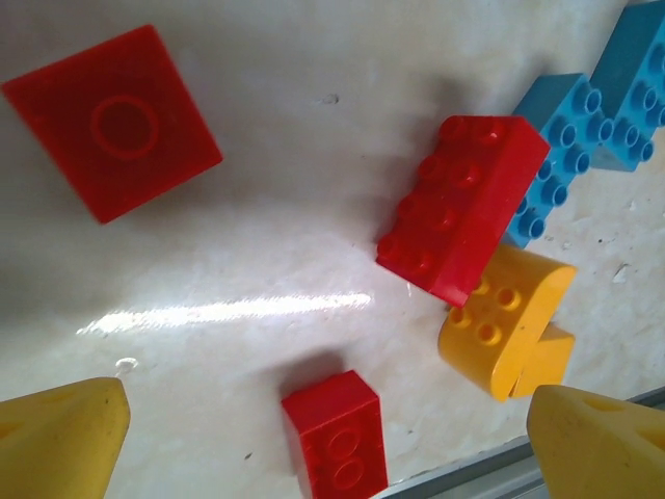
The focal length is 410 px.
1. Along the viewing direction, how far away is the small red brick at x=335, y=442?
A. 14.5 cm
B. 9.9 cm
A.
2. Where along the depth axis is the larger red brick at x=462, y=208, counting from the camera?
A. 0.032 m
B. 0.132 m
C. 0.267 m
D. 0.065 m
B.
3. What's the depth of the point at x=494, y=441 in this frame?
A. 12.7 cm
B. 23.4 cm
B.
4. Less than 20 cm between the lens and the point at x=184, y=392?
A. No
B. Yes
B.
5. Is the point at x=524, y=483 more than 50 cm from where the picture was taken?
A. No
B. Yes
A.
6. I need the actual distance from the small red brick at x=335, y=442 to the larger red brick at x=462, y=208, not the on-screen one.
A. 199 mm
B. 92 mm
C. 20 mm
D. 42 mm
B.
